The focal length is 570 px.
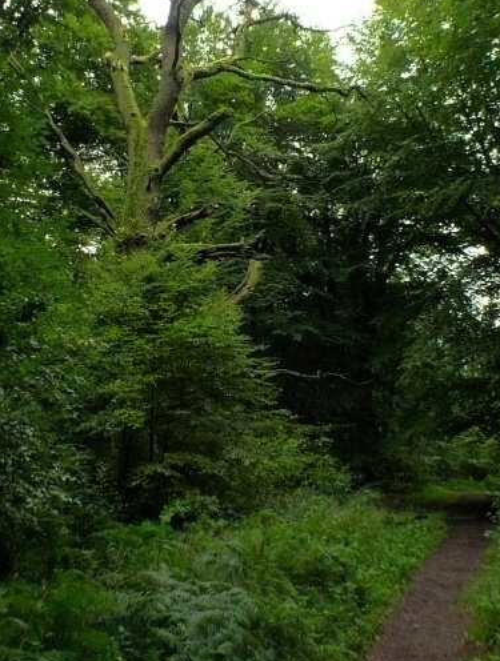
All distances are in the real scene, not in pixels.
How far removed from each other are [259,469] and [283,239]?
10025mm

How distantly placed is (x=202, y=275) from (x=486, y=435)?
7.52m

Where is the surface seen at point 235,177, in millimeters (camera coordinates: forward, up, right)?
(15499, 4258, -405)

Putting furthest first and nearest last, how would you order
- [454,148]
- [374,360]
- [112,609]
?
[374,360] > [454,148] > [112,609]

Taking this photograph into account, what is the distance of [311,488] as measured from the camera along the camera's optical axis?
37.2 ft

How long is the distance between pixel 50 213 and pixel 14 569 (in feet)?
16.4

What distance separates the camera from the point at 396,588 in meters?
8.30

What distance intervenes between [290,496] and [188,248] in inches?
185

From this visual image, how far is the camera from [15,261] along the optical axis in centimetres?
489

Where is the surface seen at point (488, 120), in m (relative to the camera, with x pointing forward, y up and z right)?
(7.81, 3.00, 3.41)

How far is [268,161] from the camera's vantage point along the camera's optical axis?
1774cm

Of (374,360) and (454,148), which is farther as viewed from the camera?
(374,360)

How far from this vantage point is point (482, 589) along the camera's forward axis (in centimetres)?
744

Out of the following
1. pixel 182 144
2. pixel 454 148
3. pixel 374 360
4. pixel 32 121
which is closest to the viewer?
pixel 32 121

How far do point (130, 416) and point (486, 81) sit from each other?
6914 millimetres

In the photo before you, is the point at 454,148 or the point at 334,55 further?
the point at 334,55

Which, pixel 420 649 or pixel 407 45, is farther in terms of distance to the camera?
pixel 407 45

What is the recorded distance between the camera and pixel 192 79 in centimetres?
1239

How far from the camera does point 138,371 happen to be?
29.3 ft

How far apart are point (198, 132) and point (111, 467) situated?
22.6 ft

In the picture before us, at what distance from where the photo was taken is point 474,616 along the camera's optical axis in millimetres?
6887

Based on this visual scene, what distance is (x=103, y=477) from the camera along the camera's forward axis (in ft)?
27.5

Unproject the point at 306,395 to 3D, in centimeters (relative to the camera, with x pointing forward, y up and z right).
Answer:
(1771, -190, 171)
